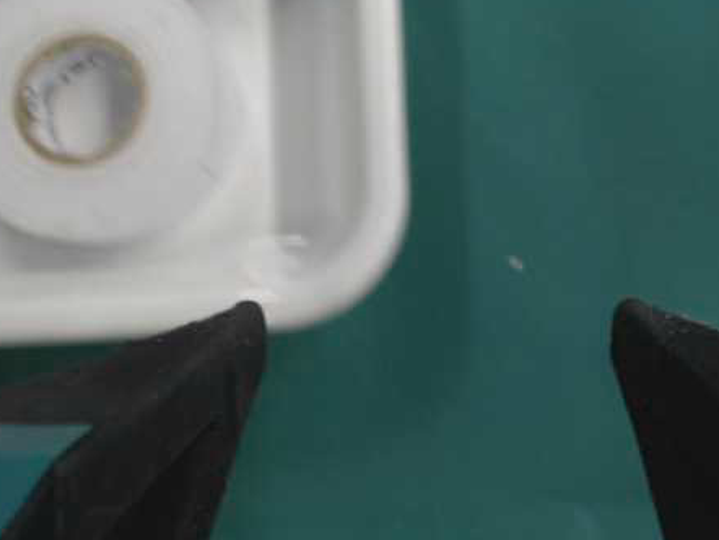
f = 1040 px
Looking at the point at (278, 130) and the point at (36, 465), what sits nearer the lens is the point at (36, 465).
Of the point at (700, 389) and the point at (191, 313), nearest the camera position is the point at (700, 389).
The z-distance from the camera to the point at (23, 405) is 114 mm.
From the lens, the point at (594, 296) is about 274 mm away.
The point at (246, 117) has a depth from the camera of 292 mm.
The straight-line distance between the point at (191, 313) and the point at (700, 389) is 151 mm.
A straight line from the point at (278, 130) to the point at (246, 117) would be 10 mm long.
